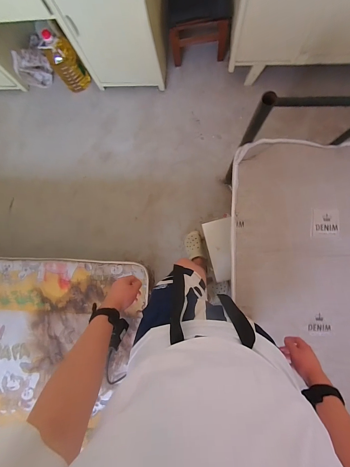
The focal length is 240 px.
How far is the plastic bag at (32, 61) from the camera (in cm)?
136.9
